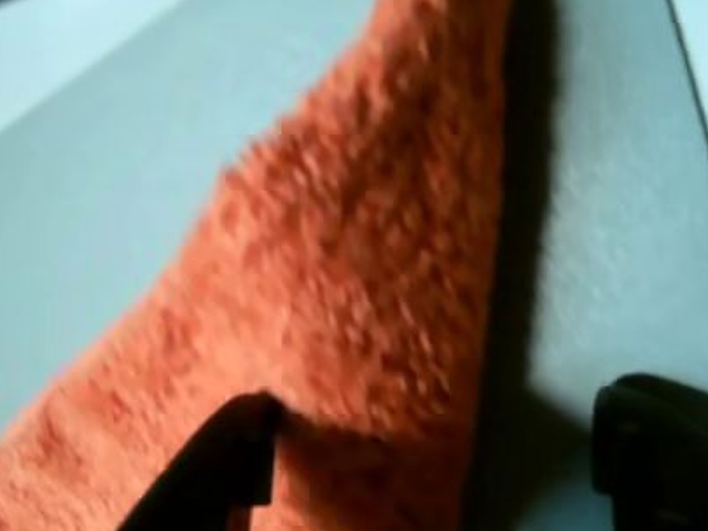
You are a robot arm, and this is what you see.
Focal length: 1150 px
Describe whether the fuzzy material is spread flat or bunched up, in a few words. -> Bunched up, not flat
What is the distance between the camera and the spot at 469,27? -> around 13.0 cm
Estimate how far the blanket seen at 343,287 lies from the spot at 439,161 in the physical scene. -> around 1.9 cm
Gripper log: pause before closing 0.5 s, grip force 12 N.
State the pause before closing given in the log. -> 0.5 s
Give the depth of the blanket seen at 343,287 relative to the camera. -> around 13.5 cm
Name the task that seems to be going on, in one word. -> Folding
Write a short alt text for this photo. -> A fuzzy orange-red cloth lies on a pale grey surface between two dark gripper fingers.
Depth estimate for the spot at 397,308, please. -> around 13.4 cm
